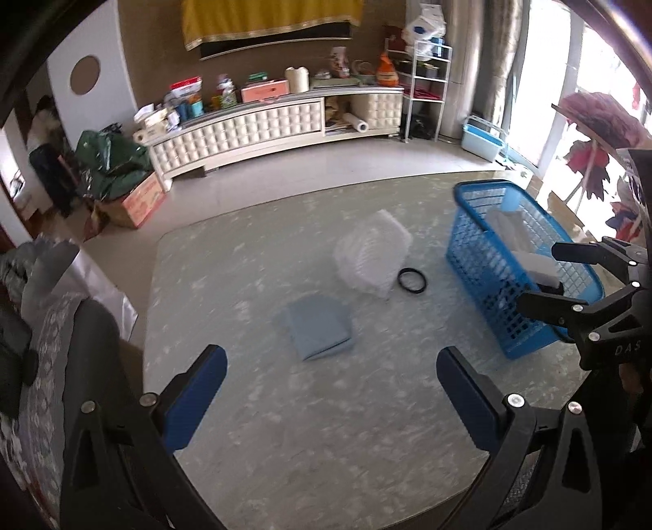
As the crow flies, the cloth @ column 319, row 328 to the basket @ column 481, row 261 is 23 cm.
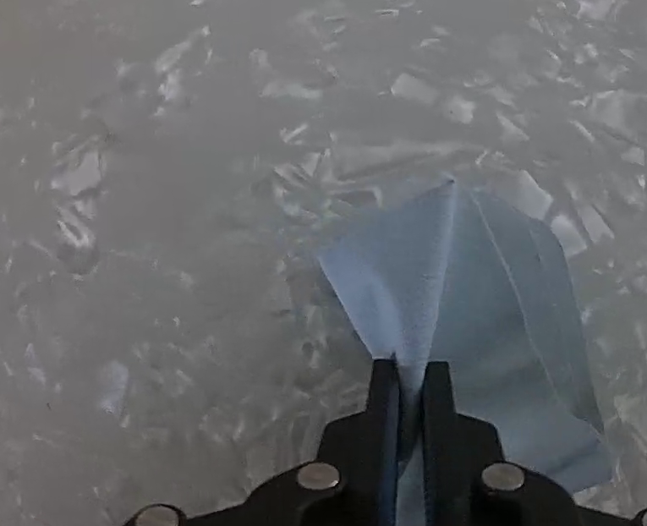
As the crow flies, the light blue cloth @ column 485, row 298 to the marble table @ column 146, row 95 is 11 cm.
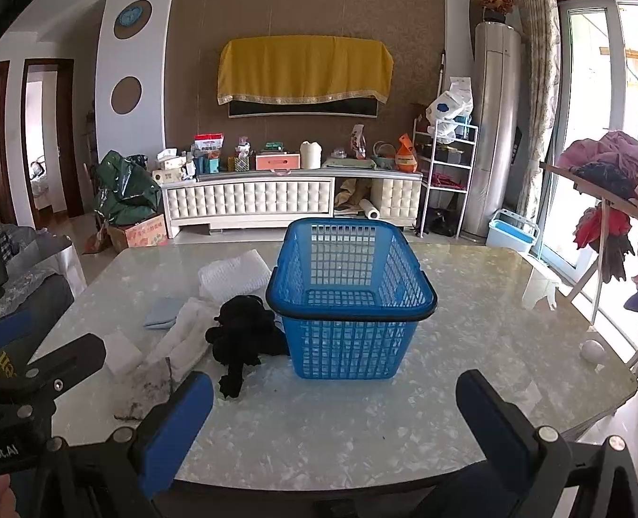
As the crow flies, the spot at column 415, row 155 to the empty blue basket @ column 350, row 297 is 151 cm.
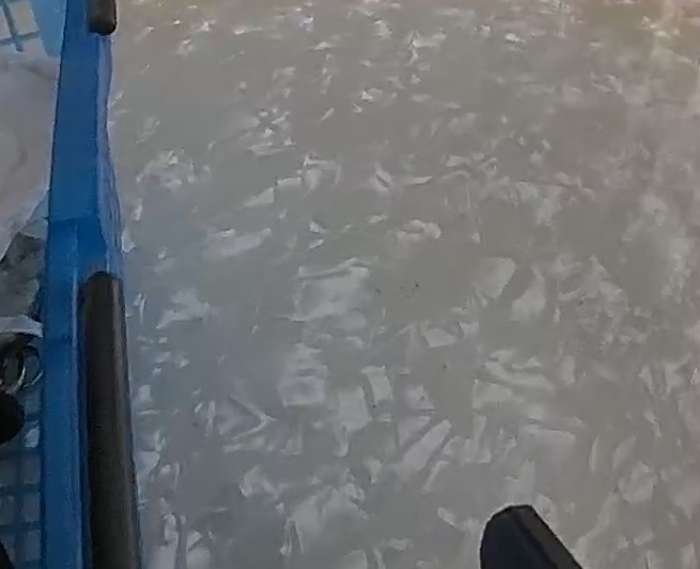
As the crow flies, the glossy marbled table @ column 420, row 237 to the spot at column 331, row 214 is 4 cm.
